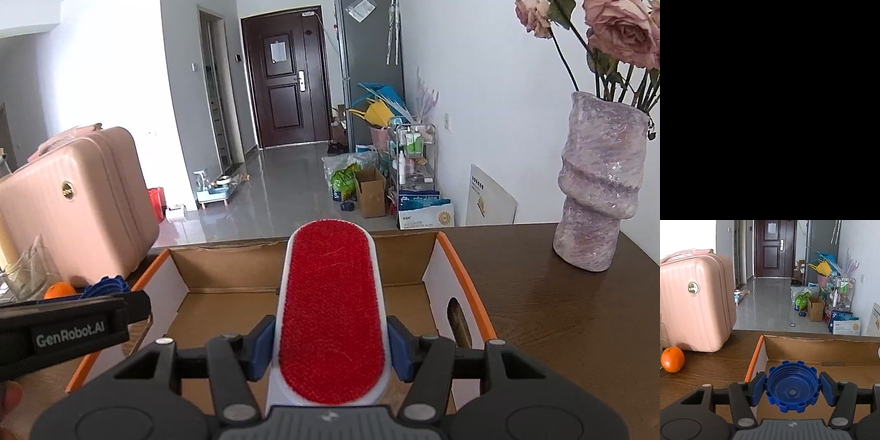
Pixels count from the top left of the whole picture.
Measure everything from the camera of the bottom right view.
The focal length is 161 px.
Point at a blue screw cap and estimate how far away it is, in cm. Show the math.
Position in the image: (792, 387)
Edge pixels: (764, 386), (820, 387)
Apparent span = sqrt((820 - 764)^2 + (387 - 386)^2) = 56 px
True span ≈ 4.6 cm
Depth = focal length * true span / apparent span = 161 * 4.6 / 56 = 13.2 cm
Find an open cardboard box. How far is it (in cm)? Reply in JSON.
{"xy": [760, 352], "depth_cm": 29.8}
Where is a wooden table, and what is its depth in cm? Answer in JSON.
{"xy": [713, 365], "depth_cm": 34.1}
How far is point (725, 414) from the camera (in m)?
0.239
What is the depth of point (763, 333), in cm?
46.7
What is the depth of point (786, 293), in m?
3.254
